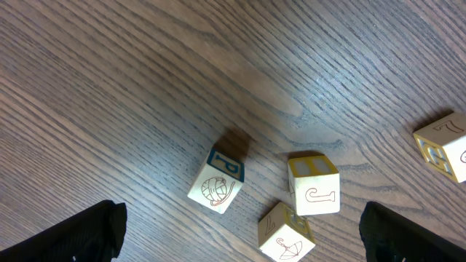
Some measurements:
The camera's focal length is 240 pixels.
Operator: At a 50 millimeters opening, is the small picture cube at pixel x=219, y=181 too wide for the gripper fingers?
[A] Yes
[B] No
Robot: B
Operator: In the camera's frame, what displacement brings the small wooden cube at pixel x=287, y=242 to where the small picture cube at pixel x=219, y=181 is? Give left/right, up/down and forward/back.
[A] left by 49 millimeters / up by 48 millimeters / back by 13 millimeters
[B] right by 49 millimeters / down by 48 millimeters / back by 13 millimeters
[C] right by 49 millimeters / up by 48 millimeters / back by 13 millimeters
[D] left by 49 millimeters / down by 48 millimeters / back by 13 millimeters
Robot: A
